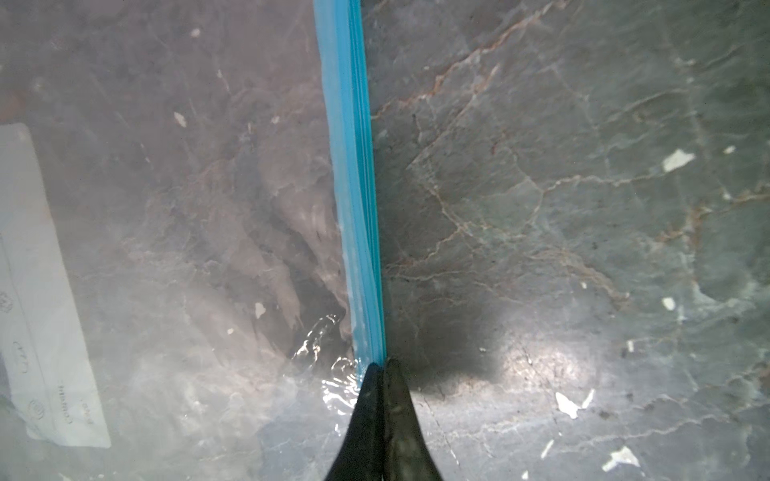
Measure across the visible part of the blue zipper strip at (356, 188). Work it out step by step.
Real span ≈ 1.3 cm
Edge pixels: (335, 191), (374, 187)
Apparent span = √((374 − 335)² + (191 − 187)²) = 39 px
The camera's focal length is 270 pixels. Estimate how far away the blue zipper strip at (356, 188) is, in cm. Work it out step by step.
Distance = focal length × real span / apparent span = 270 × 1.3 / 39 = 9.0 cm
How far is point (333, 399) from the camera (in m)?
0.099
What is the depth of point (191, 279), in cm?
10.1
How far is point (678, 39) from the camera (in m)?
0.066
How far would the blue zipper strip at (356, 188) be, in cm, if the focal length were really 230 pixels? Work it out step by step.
Distance = focal length × real span / apparent span = 230 × 1.3 / 39 = 7.7 cm
